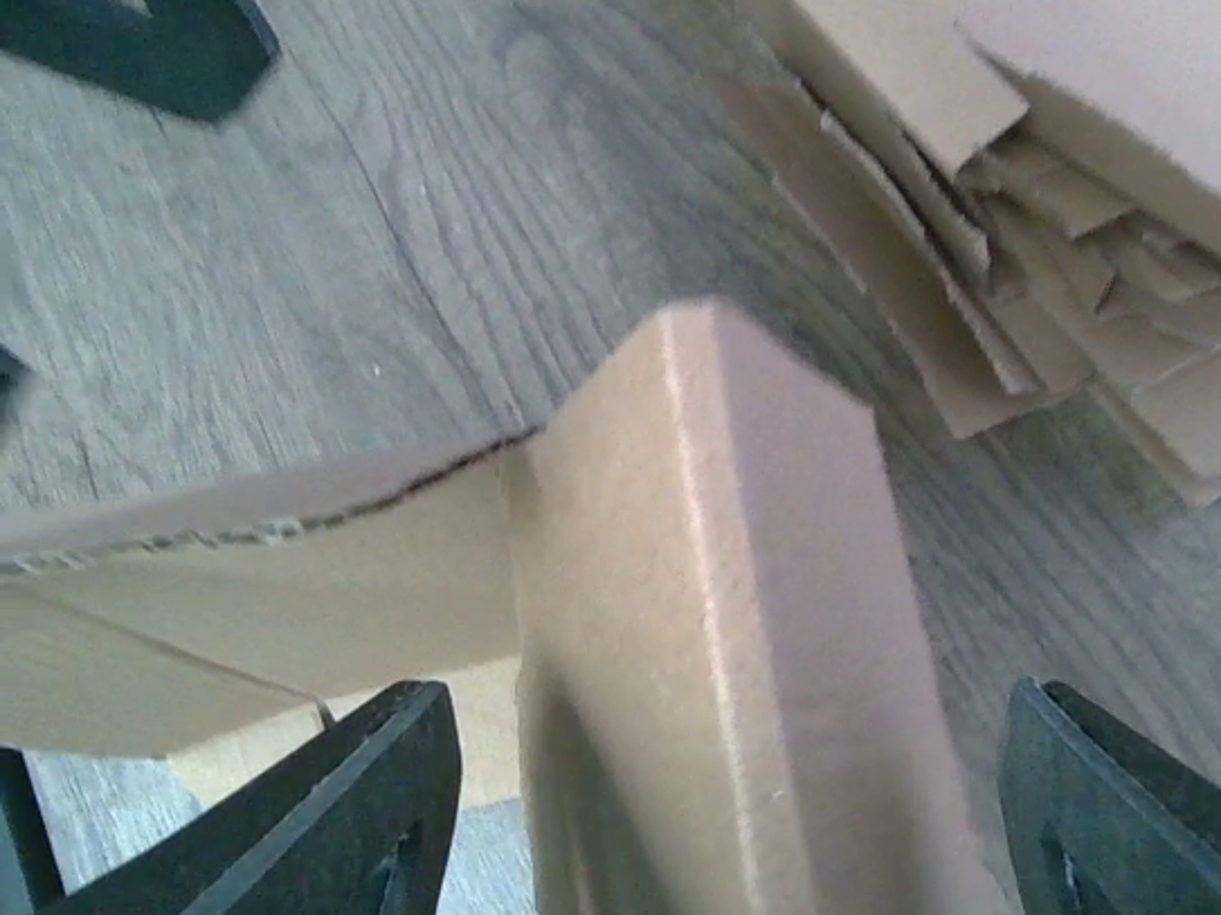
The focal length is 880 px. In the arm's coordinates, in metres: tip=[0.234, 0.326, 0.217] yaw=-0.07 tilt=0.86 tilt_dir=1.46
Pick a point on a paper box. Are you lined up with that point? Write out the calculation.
Paper box: pixel (666, 572)
Where the gripper would land if it went straight down: (729, 732)
Error right in the image ≈ -0.007 m
Error up in the image ≈ 0.014 m
Image right, in the arm's axes = (cos(yaw), sin(yaw)) = (cos(-0.07), sin(-0.07)) = (0.998, -0.070)
Image up, in the arm's axes = (-sin(yaw), cos(yaw)) = (0.070, 0.998)
Move = error right · image right + error up · image up = -0.007 · (0.998, -0.070) + 0.014 · (0.070, 0.998) = (-0.006, 0.014) m
Target = tip + move = (0.234, 0.326) + (-0.006, 0.014) = (0.228, 0.340) m
Distance to move = √((-0.006)² + 0.014²) = 0.015 m
Lined up (within 0.02 m)? 0.015 < 0.02, so yes
